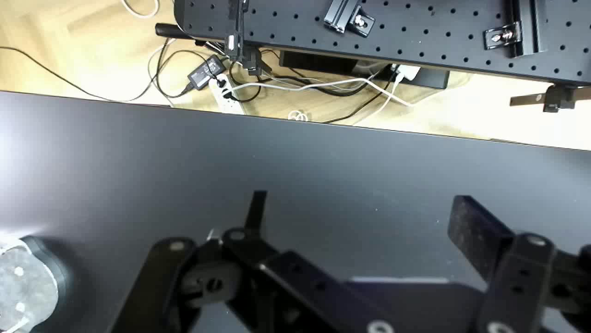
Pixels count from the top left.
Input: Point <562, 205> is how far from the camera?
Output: Approximately 562 millimetres.
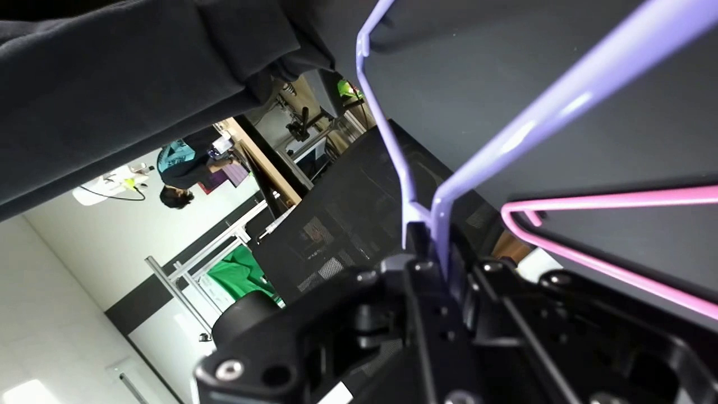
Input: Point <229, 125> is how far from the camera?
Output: Approximately 1604 millimetres.
